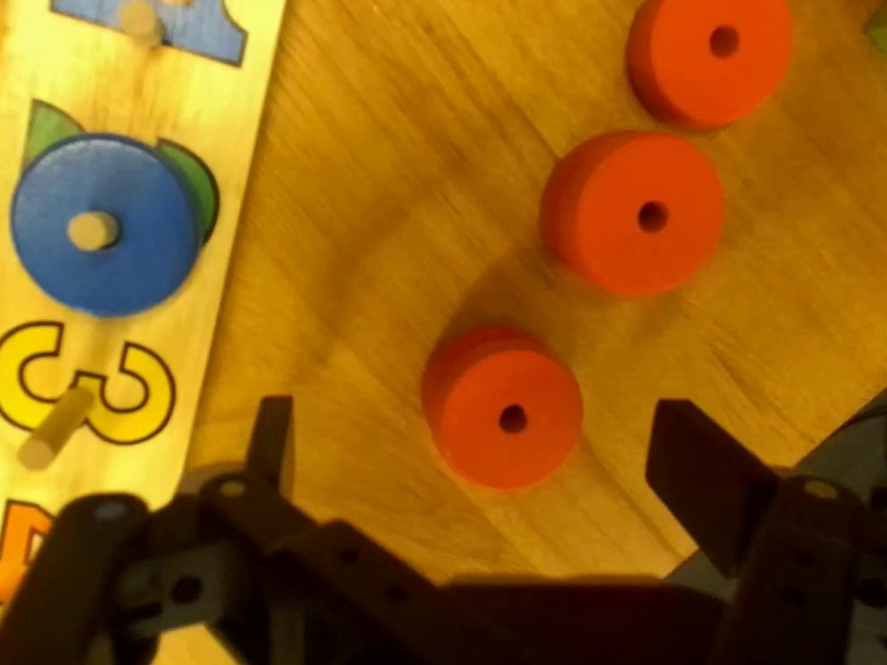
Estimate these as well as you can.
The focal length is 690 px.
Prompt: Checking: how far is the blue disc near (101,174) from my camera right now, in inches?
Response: 5.4 in

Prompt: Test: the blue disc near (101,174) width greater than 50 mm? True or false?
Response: False

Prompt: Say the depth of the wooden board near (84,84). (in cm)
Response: 14.3 cm

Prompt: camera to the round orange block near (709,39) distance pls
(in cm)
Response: 16.0 cm

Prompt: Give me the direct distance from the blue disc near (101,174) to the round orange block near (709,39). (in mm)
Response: 139 mm

